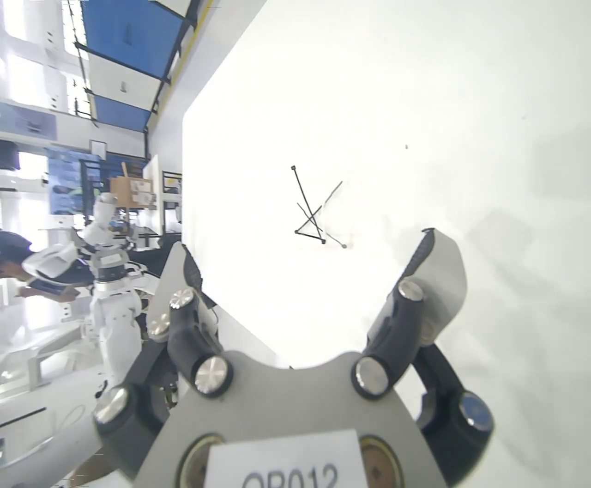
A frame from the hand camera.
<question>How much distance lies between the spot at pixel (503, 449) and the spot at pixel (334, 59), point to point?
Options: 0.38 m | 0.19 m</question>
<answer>0.38 m</answer>
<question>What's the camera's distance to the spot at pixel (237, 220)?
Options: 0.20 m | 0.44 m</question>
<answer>0.44 m</answer>
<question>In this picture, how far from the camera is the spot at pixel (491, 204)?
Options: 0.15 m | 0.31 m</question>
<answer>0.15 m</answer>
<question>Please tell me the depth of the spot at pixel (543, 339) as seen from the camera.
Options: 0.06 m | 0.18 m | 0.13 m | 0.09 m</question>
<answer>0.13 m</answer>
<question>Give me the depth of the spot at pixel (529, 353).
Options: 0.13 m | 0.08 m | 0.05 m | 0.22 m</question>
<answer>0.13 m</answer>
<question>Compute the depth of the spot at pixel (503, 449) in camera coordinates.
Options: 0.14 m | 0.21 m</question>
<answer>0.14 m</answer>
